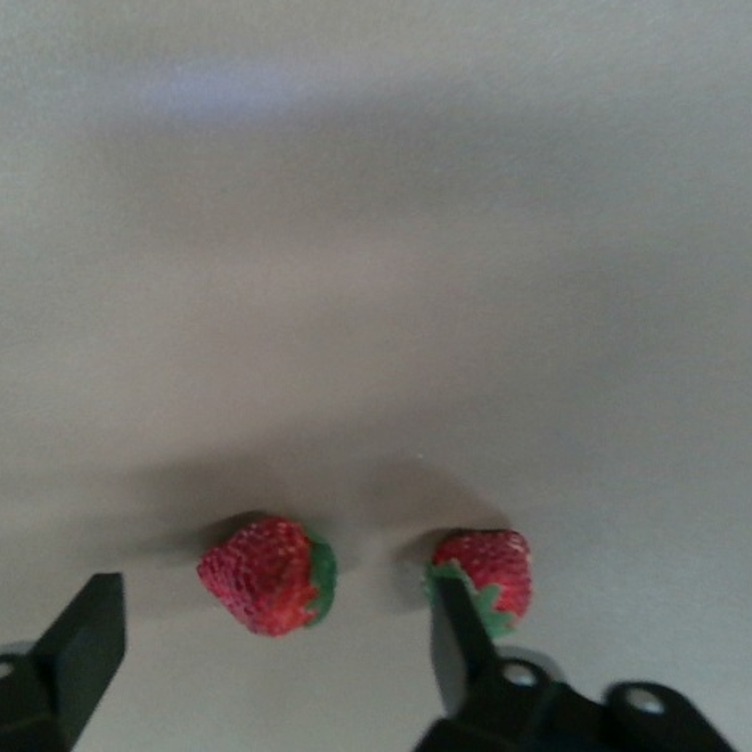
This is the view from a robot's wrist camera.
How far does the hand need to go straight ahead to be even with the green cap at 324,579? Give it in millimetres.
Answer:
Estimated 7mm.
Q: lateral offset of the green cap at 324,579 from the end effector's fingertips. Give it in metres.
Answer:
My estimate is 0.011m right.
